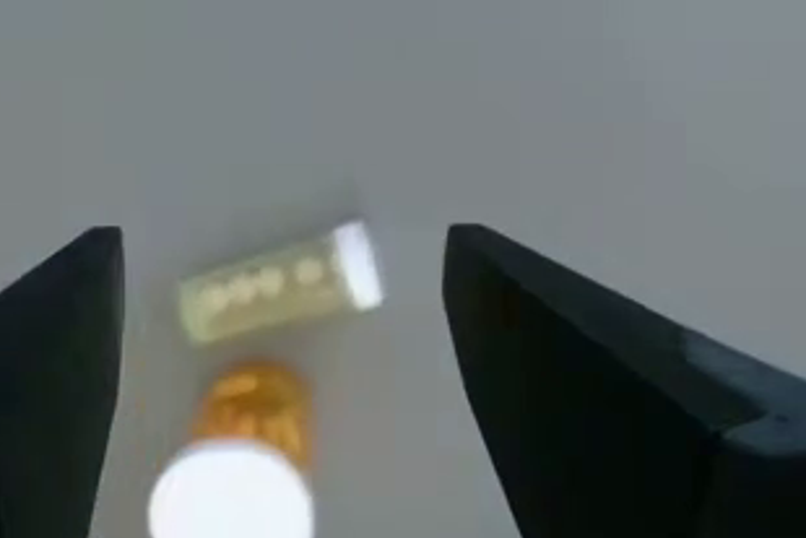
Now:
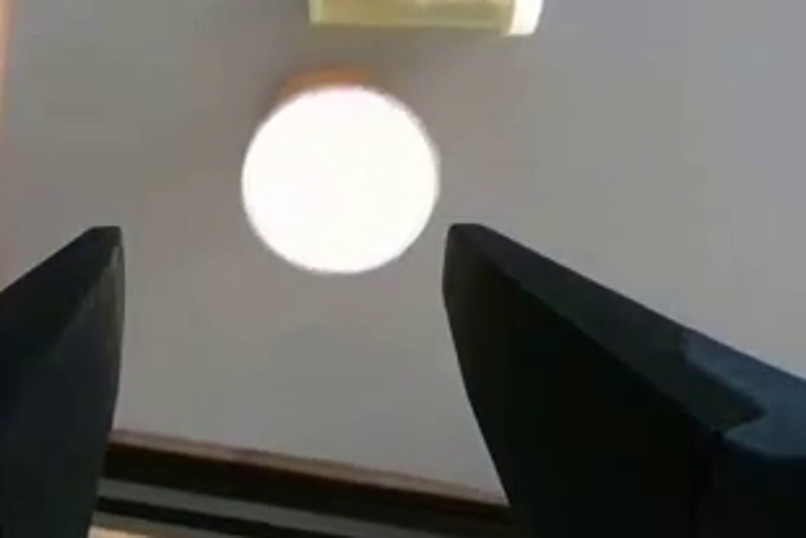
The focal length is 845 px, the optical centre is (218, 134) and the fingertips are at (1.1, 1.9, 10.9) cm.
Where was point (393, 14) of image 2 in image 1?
[268, 317]
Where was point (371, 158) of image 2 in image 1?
[254, 498]
